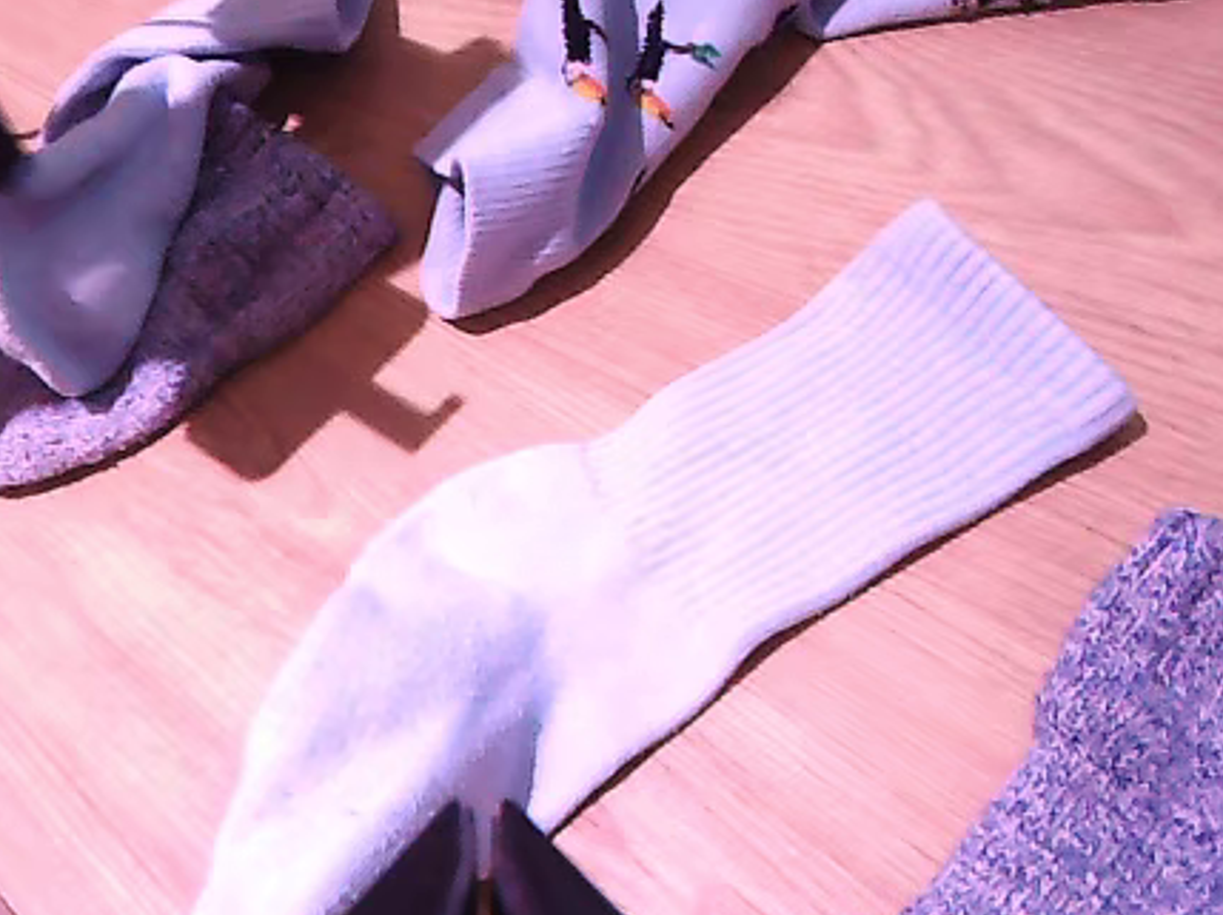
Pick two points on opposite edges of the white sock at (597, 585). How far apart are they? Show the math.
Physical size ≈ 20.1 cm
Edges: (214, 858), (1020, 285)
Size in pixels = √((1020 − 214)² + (858 − 285)²) = 989 px
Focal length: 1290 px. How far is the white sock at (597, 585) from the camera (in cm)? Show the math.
Distance from the camera = focal length × physical size / size in pixels = 1290 × 20.1 / 989 = 26.2 cm
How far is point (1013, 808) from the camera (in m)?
0.221
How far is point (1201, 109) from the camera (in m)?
0.298
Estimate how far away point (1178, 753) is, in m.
0.217
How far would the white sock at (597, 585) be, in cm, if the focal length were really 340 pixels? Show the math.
Distance from the camera = focal length × physical size / size in pixels = 340 × 20.1 / 989 = 6.9 cm
